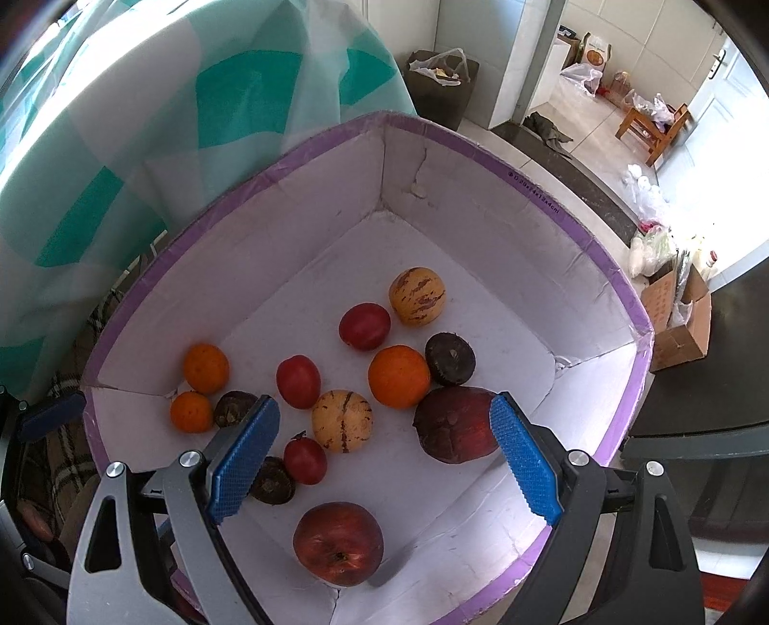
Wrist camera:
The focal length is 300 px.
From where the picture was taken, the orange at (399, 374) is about 19.3 cm away.
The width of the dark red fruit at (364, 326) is 3.5 cm.
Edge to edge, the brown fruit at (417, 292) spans 4.1 cm.
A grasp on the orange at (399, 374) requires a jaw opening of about 4.2 cm.
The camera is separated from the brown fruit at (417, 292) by 20.7 cm.
